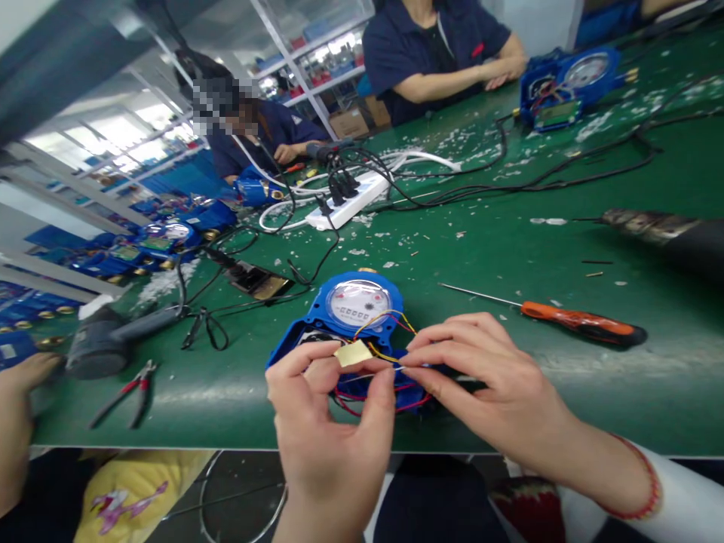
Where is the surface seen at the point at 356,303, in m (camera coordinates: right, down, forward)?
(-0.005, 0.042, 0.238)

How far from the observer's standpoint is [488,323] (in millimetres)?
170

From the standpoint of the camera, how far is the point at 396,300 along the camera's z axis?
23.2 cm

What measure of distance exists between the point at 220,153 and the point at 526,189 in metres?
1.208

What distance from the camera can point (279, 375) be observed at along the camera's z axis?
0.406 feet

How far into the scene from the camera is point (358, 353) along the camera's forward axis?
0.481 feet

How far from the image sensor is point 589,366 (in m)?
0.192

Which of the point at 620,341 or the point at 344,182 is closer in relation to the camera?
the point at 620,341

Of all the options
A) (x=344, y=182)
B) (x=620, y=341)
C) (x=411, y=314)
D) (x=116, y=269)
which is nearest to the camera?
(x=620, y=341)

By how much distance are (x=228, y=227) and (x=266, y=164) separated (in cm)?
52.0

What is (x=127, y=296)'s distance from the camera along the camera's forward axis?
28.96 inches

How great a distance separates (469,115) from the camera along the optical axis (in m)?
0.736

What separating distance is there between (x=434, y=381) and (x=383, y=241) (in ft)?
1.036

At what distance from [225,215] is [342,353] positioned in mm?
790

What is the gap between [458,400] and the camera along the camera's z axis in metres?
0.143

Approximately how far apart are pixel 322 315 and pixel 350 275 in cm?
5.6

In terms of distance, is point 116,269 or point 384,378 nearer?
point 384,378

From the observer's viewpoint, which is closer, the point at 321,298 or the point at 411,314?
the point at 321,298

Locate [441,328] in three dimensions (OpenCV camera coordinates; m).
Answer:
(0.056, 0.053, 0.165)

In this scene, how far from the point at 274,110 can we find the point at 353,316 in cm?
122.1

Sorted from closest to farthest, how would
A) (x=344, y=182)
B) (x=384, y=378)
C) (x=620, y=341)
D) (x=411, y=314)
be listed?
(x=384, y=378)
(x=620, y=341)
(x=411, y=314)
(x=344, y=182)

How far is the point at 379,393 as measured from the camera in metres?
0.149

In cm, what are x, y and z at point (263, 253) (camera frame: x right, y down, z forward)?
(-23.0, -5.4, 56.8)
